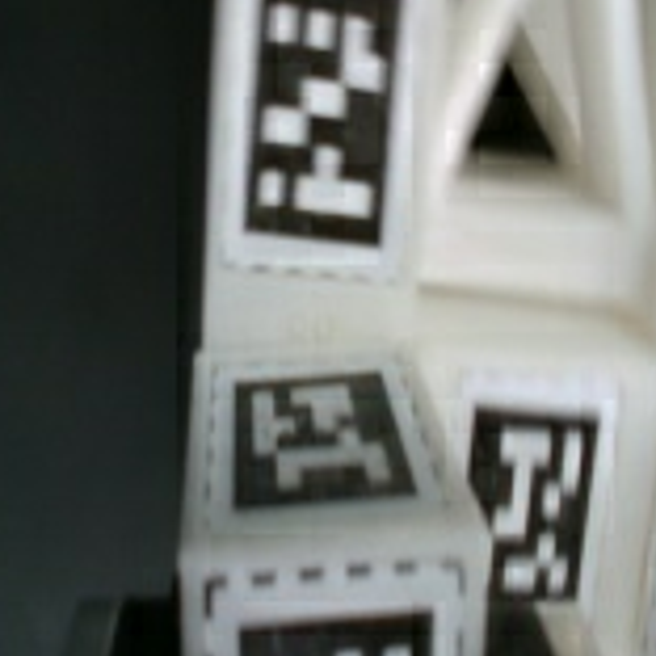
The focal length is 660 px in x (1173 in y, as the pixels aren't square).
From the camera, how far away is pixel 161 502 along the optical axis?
204 millimetres

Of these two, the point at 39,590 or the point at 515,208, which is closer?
the point at 515,208

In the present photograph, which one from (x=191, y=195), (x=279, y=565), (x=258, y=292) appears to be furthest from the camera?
(x=191, y=195)

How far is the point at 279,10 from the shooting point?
0.09 m

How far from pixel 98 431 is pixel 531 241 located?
0.14 metres

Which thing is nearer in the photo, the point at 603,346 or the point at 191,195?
the point at 603,346

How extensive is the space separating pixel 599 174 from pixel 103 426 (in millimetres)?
145

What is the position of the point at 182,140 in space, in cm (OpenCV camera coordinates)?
(-4.1, -3.0, 18.3)

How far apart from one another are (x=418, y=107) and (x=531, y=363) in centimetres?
2.8

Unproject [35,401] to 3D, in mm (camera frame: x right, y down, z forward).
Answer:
(-86, 12, 192)

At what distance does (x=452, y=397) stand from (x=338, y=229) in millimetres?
22

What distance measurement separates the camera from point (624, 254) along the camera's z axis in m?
0.10

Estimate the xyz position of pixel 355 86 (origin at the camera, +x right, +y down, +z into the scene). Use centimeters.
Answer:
(0.4, -1.9, 9.1)

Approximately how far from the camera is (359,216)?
0.10 meters

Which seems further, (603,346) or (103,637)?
(603,346)

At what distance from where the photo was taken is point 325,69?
0.09 m

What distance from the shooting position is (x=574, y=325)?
104 mm

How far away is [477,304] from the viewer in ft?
0.34

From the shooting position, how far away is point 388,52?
91 mm

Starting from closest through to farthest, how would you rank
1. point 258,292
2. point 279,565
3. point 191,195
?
1. point 279,565
2. point 258,292
3. point 191,195

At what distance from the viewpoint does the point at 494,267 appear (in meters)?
0.10

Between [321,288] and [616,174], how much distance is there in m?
0.05
